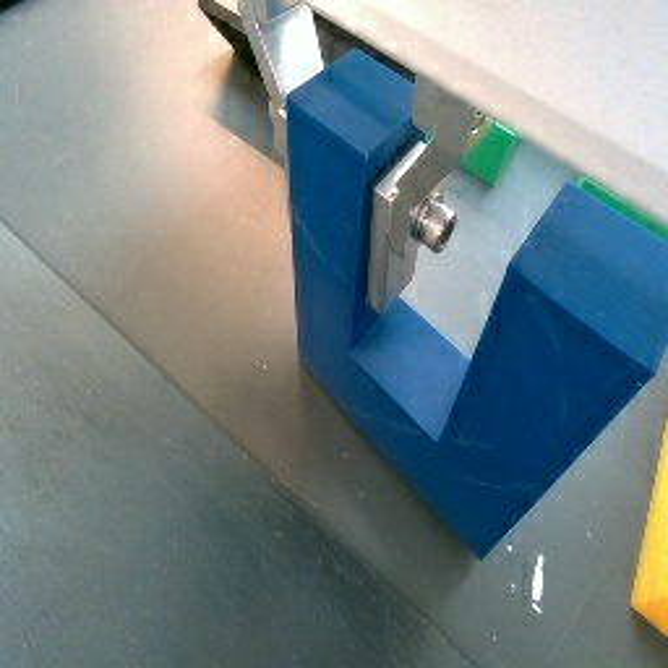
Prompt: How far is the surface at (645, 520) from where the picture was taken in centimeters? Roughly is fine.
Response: 17 centimeters.

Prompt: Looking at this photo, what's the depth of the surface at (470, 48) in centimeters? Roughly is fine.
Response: 7 centimeters.

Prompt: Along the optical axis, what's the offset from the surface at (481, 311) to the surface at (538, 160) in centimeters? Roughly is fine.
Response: 5 centimeters.

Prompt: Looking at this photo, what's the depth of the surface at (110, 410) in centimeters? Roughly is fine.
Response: 14 centimeters.

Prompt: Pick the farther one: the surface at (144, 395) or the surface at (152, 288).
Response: The surface at (152, 288).

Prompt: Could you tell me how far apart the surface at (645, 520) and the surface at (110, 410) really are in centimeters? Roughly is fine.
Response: 22 centimeters.

